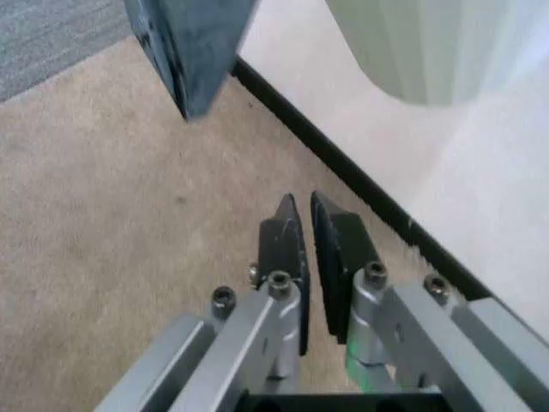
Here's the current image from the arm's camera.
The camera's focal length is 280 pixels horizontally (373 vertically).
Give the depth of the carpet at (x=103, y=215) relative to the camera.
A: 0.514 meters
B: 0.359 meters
A
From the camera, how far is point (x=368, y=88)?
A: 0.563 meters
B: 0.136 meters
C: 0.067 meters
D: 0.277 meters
A
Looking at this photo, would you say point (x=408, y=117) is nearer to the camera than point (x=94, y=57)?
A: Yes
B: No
A
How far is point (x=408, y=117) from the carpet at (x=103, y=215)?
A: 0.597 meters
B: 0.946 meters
A
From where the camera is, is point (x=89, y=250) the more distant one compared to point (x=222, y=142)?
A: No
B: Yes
A
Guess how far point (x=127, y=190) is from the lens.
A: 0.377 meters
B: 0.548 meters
B
